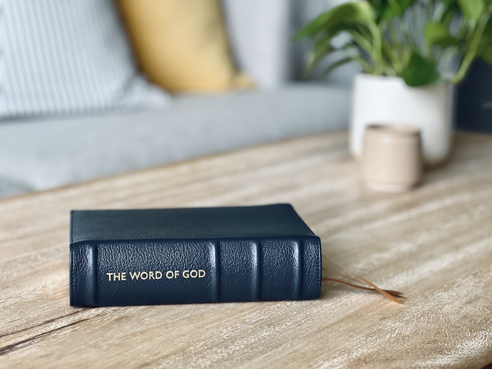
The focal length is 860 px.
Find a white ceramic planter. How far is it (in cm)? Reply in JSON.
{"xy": [403, 112], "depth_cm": 122.4}
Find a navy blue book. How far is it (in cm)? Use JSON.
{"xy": [192, 255], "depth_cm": 81.2}
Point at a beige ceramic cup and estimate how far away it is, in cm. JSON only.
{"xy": [391, 157], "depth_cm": 113.1}
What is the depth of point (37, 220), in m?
1.009
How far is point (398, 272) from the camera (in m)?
0.904
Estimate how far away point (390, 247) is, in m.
0.958
